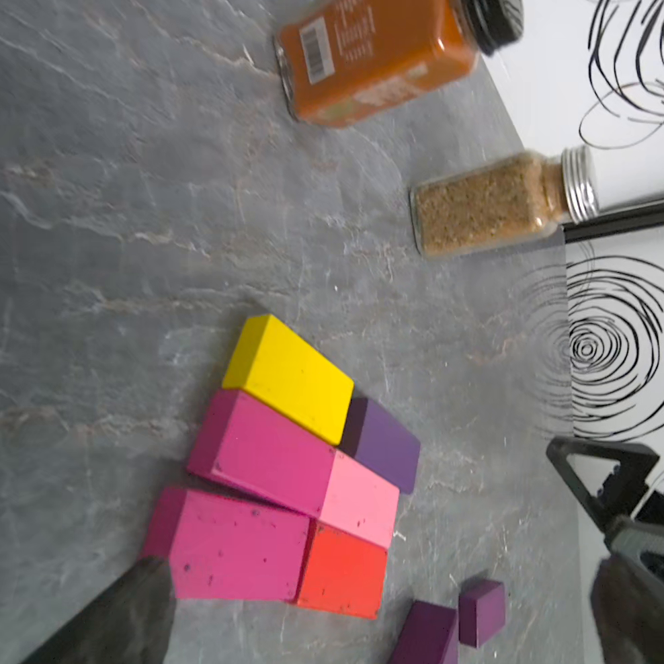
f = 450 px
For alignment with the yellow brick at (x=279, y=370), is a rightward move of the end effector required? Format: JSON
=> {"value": false}
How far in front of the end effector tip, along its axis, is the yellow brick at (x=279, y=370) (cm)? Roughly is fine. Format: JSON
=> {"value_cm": 9}
